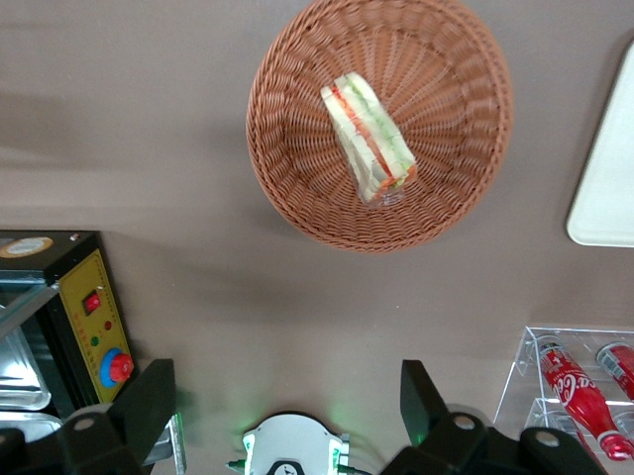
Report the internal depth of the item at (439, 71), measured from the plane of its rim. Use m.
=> Roughly 0.045m.
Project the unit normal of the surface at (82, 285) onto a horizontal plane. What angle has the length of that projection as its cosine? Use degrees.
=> Roughly 1°.
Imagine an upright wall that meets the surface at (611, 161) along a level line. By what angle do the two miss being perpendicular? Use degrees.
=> Roughly 1°.
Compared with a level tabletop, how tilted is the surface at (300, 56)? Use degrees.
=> Roughly 56°.
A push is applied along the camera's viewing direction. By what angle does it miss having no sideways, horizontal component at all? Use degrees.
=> Roughly 25°.
